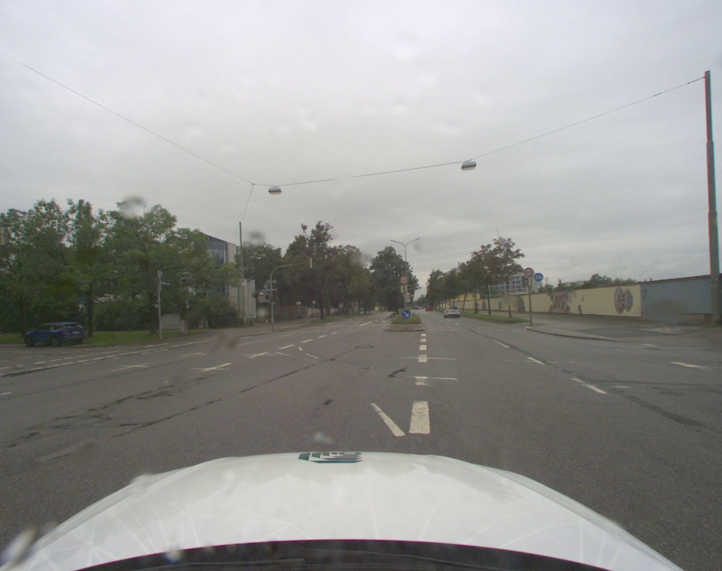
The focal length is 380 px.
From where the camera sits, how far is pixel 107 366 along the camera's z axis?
12.5 metres

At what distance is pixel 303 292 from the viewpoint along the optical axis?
69413 mm

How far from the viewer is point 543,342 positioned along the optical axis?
16067mm

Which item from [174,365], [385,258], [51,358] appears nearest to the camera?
[174,365]

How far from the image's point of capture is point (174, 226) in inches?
1126

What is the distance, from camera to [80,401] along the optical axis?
6.73 meters

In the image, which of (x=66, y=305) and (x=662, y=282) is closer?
(x=662, y=282)

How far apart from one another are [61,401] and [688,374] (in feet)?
41.0

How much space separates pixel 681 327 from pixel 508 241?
48.2 ft

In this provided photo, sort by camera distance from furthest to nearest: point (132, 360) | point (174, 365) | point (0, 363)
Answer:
1. point (0, 363)
2. point (132, 360)
3. point (174, 365)

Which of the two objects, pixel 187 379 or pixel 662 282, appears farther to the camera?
pixel 662 282

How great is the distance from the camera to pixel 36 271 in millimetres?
26032

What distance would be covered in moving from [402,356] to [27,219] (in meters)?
28.9

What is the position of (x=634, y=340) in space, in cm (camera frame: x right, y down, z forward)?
(1048, 213, 1592)

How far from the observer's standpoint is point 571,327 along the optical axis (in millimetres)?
22759

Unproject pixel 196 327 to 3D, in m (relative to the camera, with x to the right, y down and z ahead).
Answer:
(-17.59, 4.37, 38.90)

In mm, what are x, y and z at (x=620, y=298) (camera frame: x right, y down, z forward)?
(17237, 924, 27706)

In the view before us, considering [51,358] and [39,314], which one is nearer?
[51,358]

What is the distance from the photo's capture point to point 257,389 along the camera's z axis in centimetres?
712

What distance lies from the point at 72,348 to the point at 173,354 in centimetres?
1373

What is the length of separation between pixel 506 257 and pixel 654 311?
9.76 meters

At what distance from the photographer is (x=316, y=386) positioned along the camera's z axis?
7435 millimetres

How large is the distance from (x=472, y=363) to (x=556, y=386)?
3.07 meters
